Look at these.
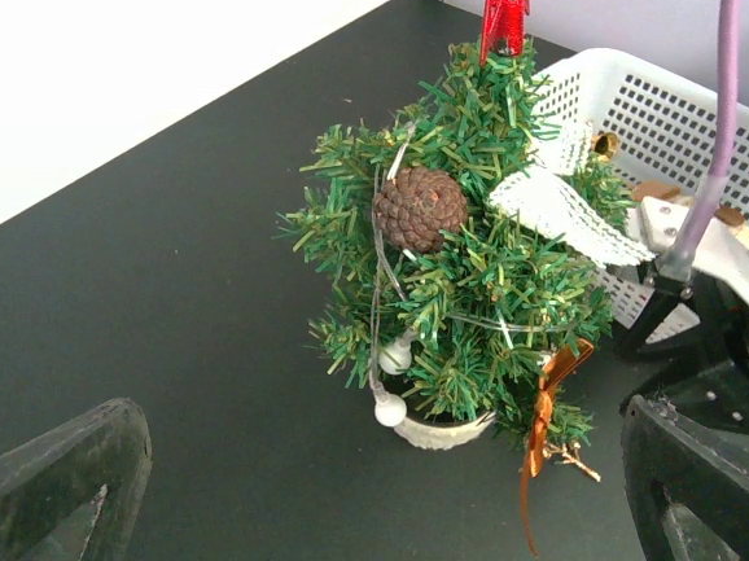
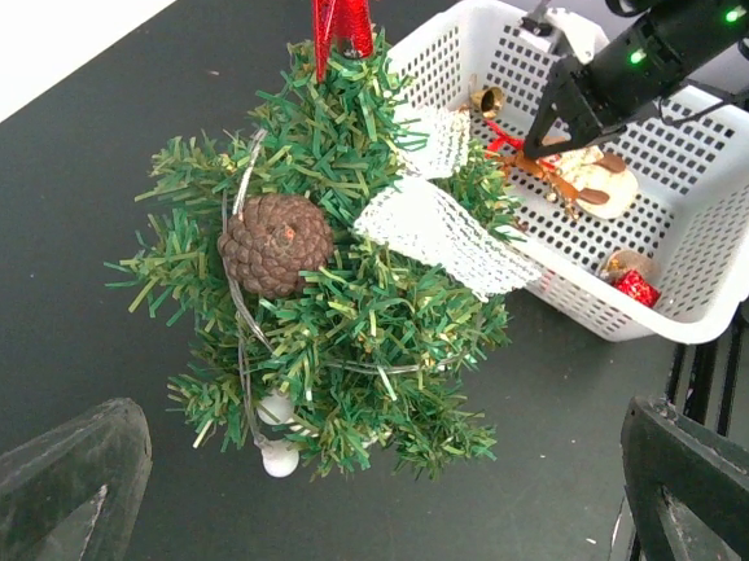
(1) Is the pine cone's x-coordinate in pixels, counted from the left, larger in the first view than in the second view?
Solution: Yes.
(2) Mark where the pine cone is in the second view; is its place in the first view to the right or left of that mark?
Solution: Right.
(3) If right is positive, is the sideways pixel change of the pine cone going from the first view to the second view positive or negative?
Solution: Negative.
